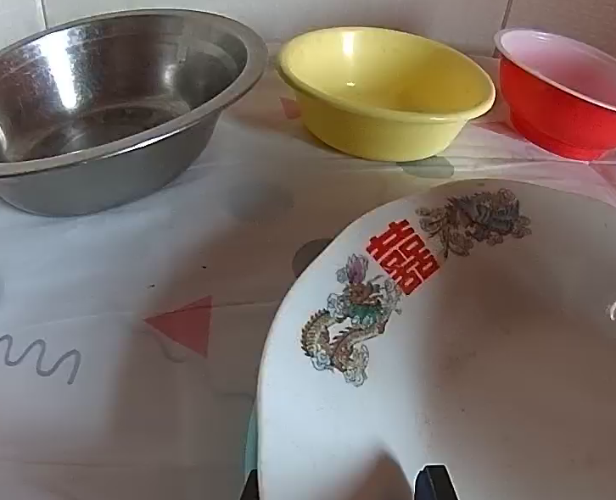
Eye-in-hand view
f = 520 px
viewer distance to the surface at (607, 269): 18 cm
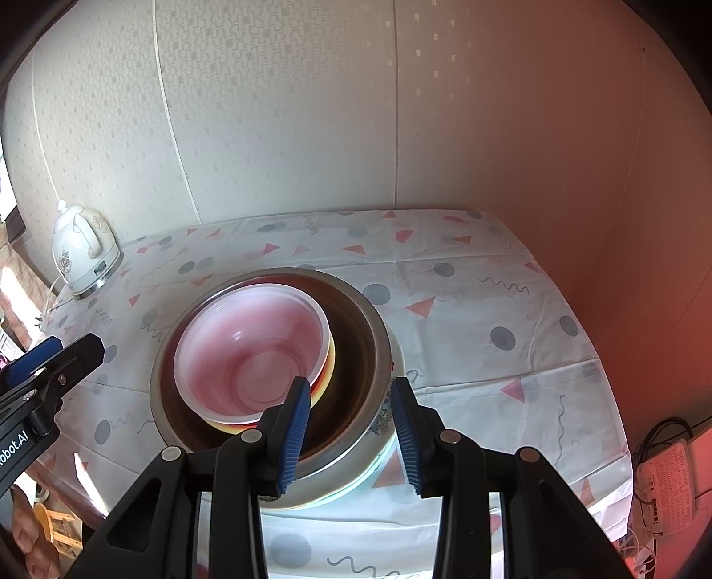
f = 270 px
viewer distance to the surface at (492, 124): 38 cm
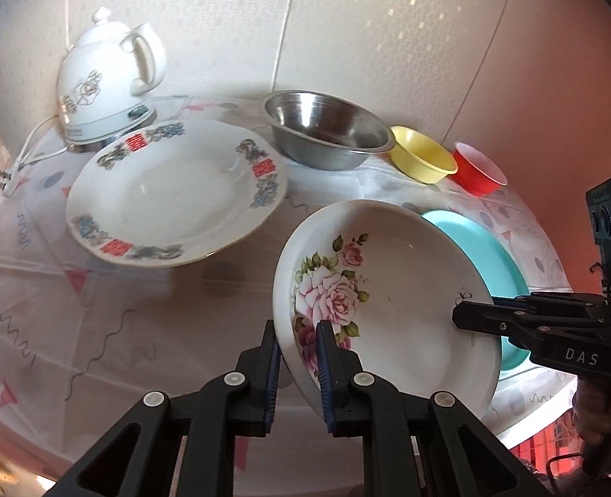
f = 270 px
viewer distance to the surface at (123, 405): 11 cm
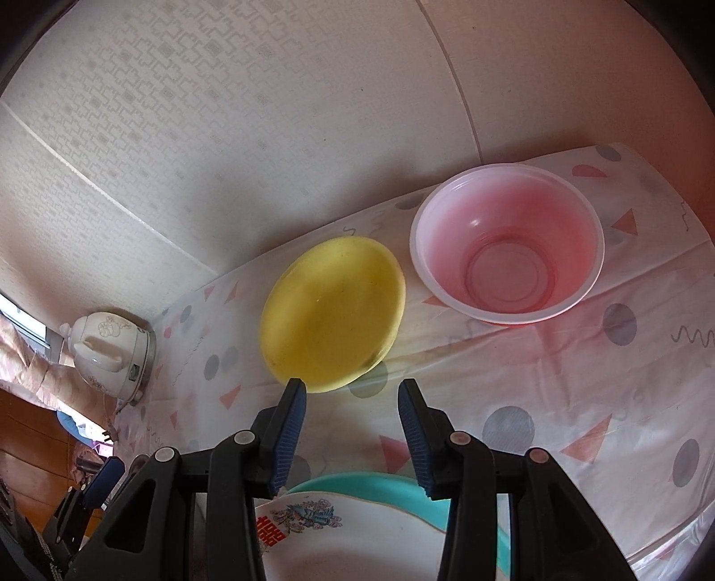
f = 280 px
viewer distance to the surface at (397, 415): 17 cm
